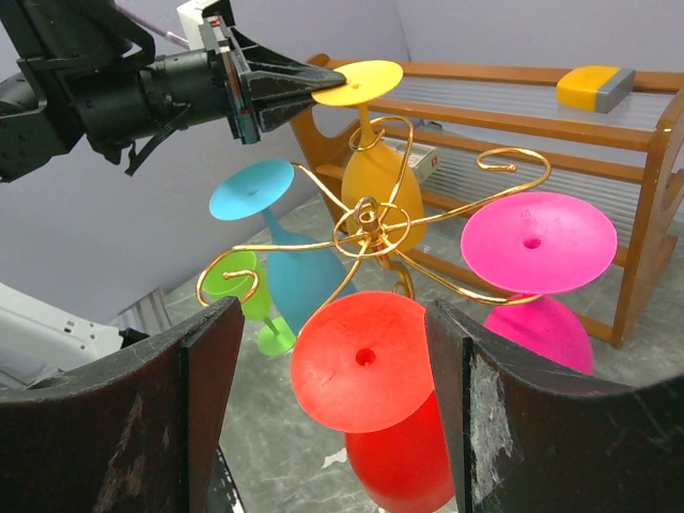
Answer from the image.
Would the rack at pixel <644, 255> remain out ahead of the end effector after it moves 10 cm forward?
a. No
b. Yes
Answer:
b
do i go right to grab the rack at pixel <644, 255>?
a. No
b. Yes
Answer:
b
